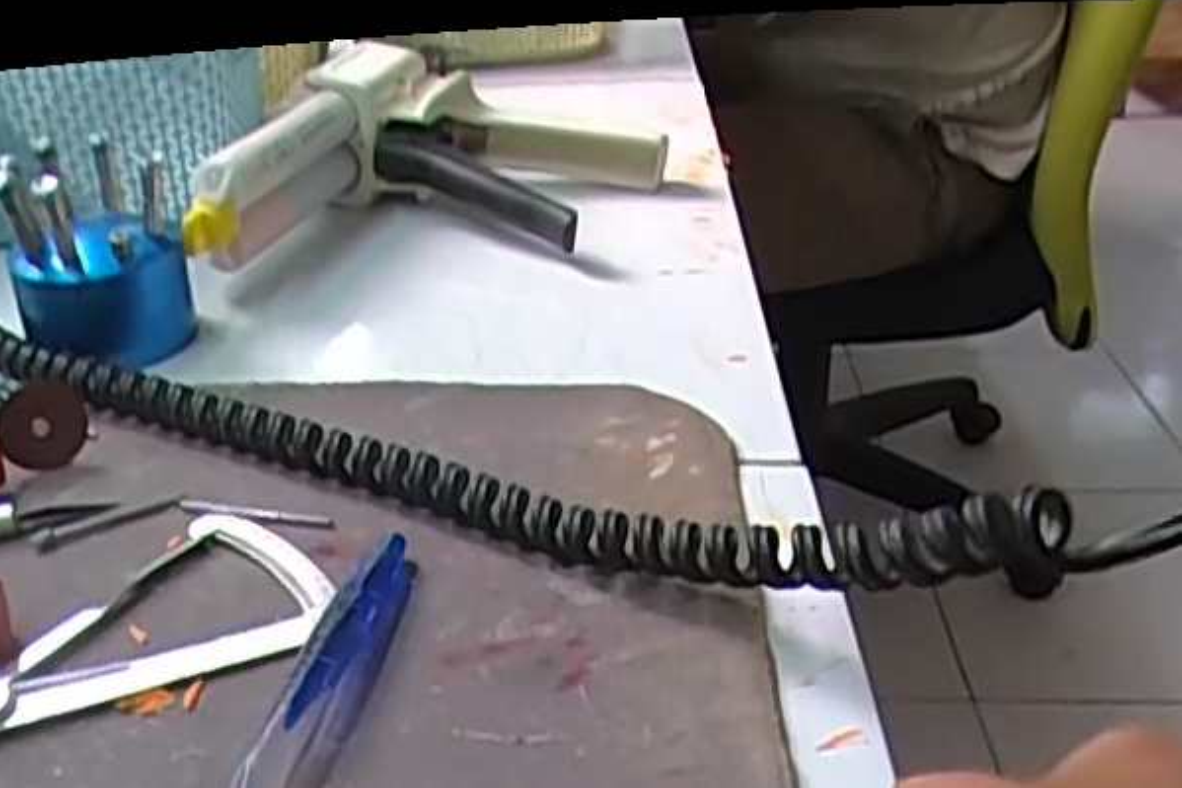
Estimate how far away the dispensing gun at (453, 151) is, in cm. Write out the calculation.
Endpoints: (192, 175), (669, 145)
Physical span ~ 19.5 cm
Span in pixels = sqrt((669 - 192)**2 + (175 - 145)**2) = 478 px
Focal length ~ 1240 px
Depth = focal length * physical span / span in pixels = 1240 * 19.5 / 478 = 50.6 cm
